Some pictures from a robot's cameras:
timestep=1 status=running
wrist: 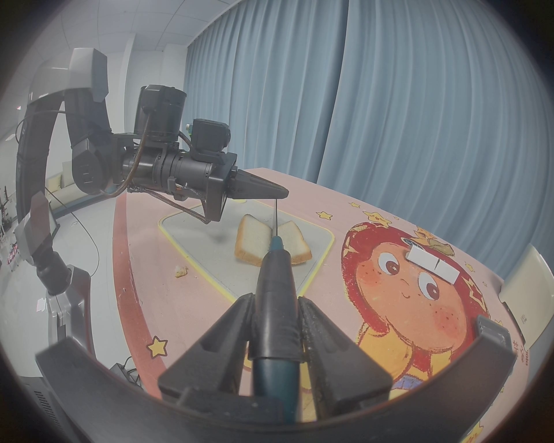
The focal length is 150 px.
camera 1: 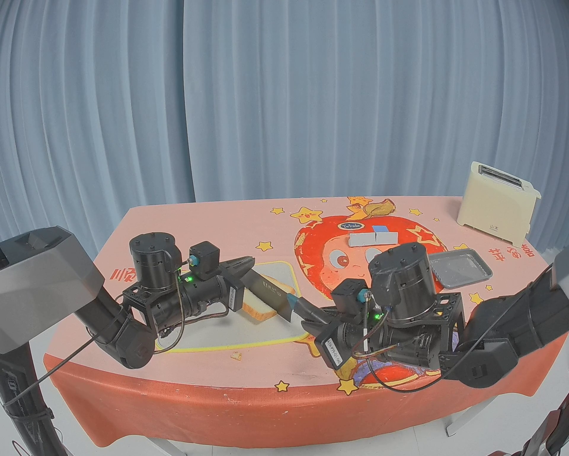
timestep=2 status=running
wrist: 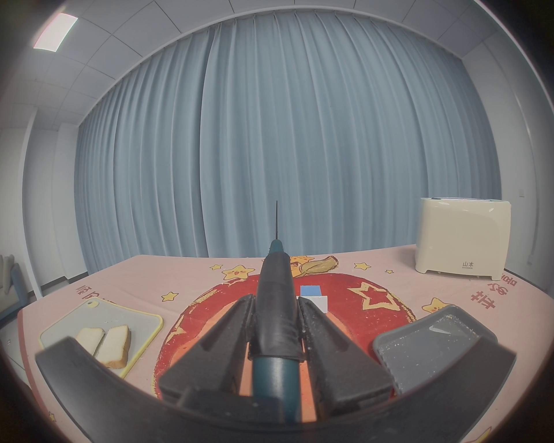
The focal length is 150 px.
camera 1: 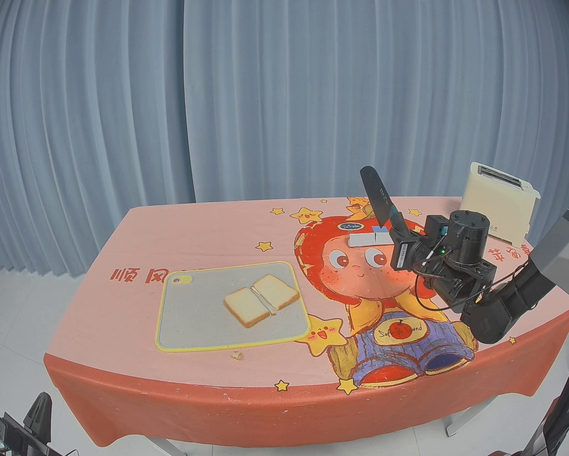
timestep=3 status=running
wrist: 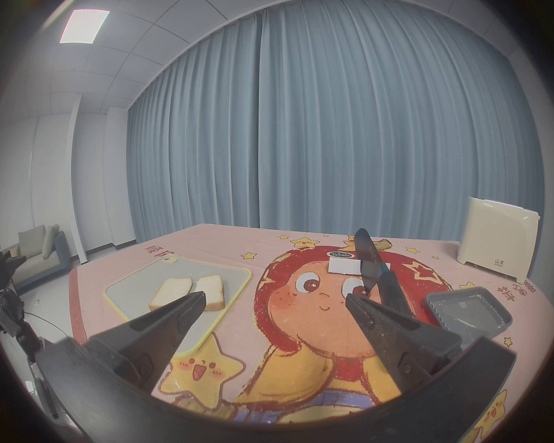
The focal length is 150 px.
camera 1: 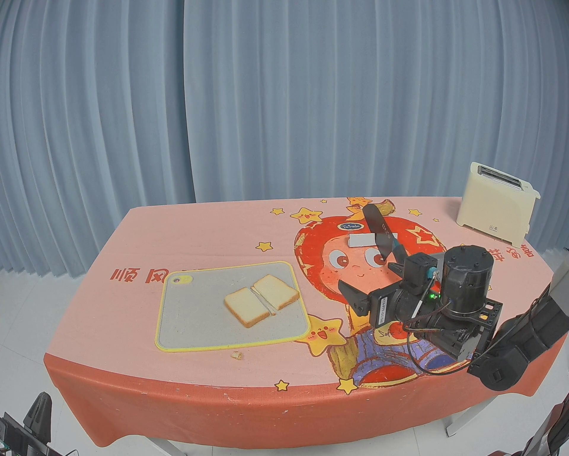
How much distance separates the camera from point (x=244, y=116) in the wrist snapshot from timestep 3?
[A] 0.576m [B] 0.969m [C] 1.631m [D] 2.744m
[B] 0.969m
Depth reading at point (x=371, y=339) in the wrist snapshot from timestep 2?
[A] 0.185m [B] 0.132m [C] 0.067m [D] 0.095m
[B] 0.132m
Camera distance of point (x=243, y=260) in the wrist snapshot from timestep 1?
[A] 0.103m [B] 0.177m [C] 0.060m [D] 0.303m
[B] 0.177m
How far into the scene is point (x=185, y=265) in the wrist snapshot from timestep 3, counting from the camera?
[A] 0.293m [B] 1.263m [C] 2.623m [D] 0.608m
[A] 0.293m
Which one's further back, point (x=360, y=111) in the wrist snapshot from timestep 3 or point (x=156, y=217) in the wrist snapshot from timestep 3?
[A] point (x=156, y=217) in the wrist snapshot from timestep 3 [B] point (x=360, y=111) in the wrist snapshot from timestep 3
[A] point (x=156, y=217) in the wrist snapshot from timestep 3
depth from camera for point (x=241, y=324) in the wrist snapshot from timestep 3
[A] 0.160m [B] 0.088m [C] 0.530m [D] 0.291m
[A] 0.160m
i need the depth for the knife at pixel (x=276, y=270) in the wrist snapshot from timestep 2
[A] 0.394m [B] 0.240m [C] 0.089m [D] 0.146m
[C] 0.089m
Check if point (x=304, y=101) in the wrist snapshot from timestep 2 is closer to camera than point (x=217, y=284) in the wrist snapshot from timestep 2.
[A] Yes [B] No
[B] No
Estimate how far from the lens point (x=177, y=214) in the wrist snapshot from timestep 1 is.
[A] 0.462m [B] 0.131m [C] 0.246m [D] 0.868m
[C] 0.246m
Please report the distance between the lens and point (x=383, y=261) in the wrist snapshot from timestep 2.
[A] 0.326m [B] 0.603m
[A] 0.326m
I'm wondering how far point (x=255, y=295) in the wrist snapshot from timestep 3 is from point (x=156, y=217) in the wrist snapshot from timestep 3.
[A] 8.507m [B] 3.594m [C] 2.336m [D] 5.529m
[C] 2.336m
